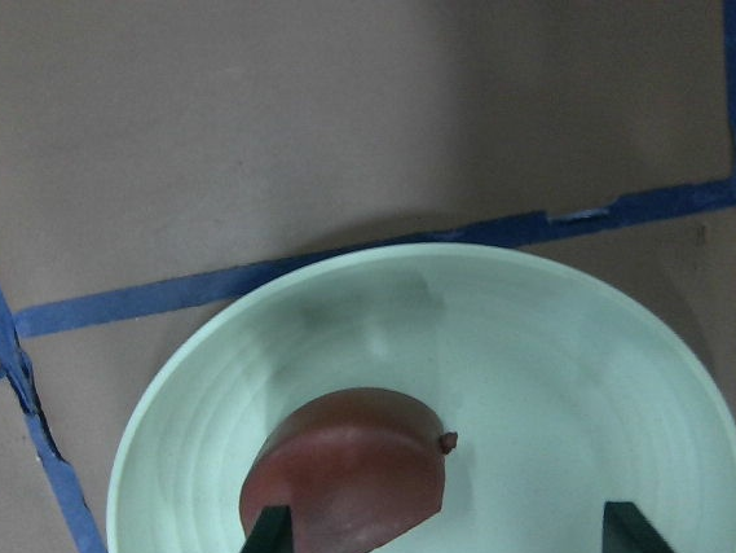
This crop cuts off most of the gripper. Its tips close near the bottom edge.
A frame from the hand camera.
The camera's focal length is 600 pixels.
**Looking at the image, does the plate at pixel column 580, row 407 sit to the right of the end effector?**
yes

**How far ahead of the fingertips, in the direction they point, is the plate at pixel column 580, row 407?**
I'd say 0.041 meters.

